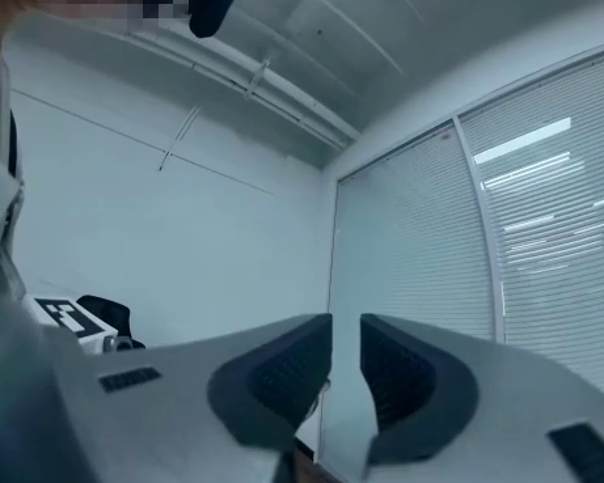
Input: What's the z-distance of the surface at 507,228 from the camera, in m? Number only.
Output: 0.55
Input: For the surface at 195,87 and the surface at 155,236, which is farther from the camera?
Output: surface at 195,87
Input: Estimate the distance that separates the surface at 287,77 and the surface at 155,236. Report lengths in m. Number only.
Output: 1.97
Input: With the surface at 453,326 as zero, what's the depth of the surface at 333,63, in m? Number only.
Output: 0.95
Input: depth from camera for the surface at 287,77
Report lengths in m. Number only.
Output: 1.75
